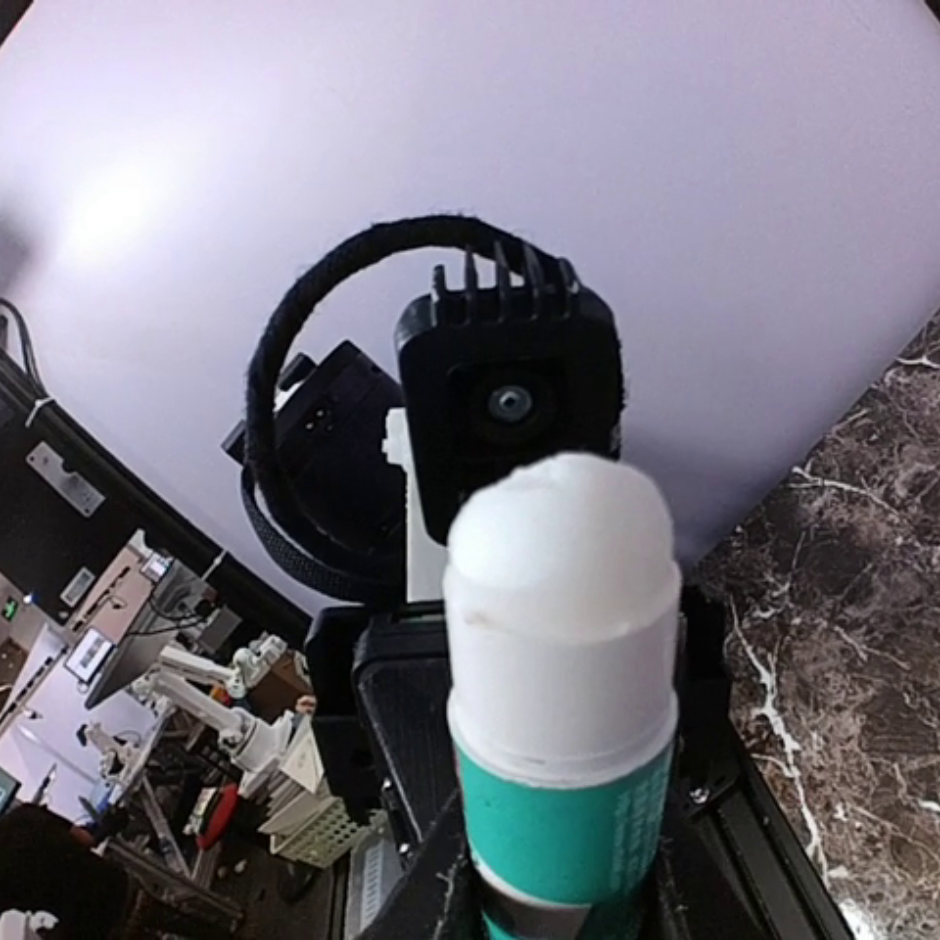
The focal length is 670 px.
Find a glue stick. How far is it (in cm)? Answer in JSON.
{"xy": [563, 582], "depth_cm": 5.1}
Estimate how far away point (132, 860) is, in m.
2.223
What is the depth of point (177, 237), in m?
0.534
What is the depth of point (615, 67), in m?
0.550
